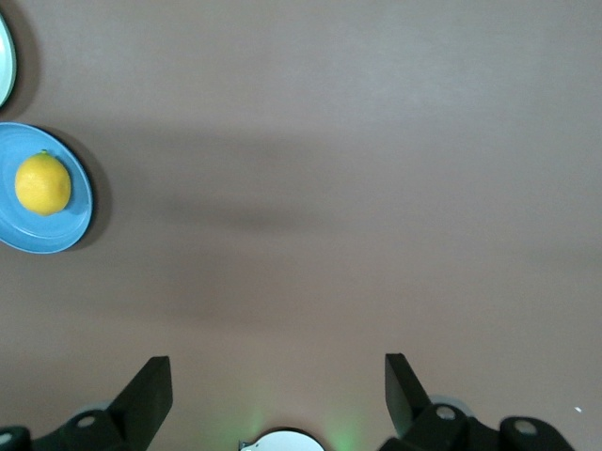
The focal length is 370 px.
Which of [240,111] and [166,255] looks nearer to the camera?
[240,111]

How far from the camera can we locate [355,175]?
0.511 m

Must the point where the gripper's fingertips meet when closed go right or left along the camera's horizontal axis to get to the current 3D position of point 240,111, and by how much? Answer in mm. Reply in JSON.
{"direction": "left", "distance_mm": 75}

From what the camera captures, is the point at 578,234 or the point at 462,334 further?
the point at 462,334

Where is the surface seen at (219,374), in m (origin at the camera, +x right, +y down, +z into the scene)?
(-0.149, 0.264, 0.647)

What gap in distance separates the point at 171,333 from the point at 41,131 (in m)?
0.368

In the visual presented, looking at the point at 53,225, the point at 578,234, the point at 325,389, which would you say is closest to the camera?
the point at 578,234

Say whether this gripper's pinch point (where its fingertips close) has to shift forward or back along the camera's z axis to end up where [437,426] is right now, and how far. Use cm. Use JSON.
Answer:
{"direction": "back", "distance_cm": 6.6}

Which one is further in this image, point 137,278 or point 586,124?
point 137,278

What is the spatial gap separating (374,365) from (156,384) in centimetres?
54.0

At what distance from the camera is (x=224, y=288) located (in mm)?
588

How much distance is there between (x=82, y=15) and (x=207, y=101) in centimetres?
19.1

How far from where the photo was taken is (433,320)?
57.8 centimetres

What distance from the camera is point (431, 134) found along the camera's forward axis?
1.592 ft

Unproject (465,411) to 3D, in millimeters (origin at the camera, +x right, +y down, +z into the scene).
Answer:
(283, 323, 631)

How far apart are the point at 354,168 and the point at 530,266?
30.2 centimetres

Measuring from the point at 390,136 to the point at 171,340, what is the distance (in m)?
0.493

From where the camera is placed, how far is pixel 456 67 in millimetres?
456

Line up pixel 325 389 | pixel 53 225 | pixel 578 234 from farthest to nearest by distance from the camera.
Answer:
pixel 325 389
pixel 53 225
pixel 578 234

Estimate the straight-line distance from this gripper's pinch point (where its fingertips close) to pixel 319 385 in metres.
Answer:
0.524

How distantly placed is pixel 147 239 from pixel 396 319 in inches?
16.37

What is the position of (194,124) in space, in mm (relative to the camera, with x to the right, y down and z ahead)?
(-152, -143, 506)

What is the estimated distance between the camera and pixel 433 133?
1.589ft

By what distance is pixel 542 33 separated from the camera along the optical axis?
1.431 ft

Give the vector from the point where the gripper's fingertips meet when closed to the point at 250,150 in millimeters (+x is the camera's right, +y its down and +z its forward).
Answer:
(-63, -167, 348)

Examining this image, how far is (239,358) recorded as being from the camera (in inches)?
24.87

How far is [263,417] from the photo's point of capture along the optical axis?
0.672 m
